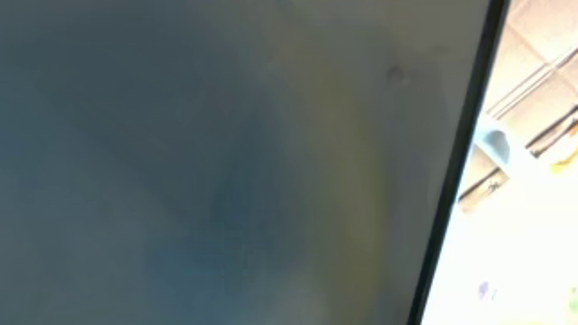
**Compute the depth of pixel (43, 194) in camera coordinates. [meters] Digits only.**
0.070

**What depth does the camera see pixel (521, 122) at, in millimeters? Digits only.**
1036

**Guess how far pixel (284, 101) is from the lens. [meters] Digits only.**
0.071

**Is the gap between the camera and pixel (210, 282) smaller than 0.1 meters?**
yes

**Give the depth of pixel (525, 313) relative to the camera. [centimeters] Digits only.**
123.9

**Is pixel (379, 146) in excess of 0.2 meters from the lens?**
no

